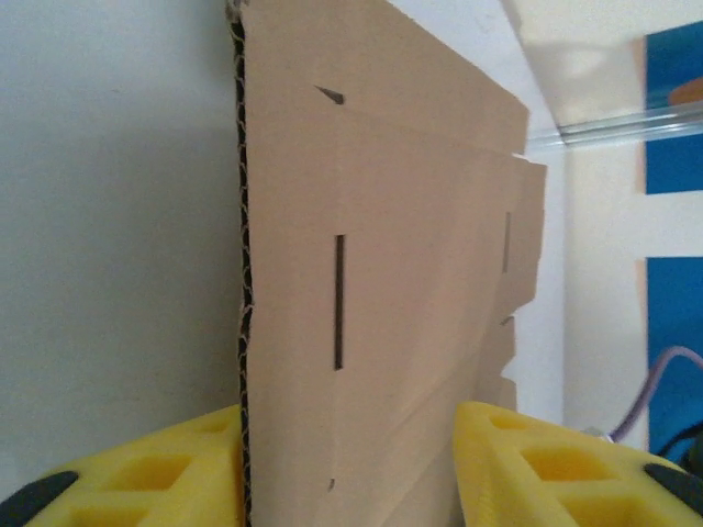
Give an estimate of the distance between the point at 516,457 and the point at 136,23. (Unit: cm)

The point at 516,457 and the point at 136,23 sit about 14 cm from each other.

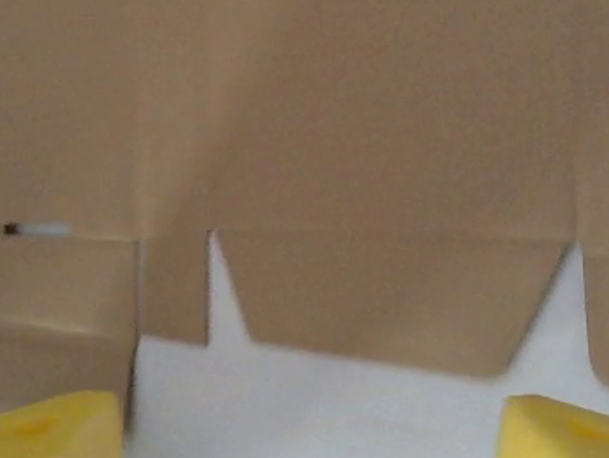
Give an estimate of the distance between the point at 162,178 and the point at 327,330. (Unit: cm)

The point at 162,178 and the point at 327,330 sit about 12 cm from each other.

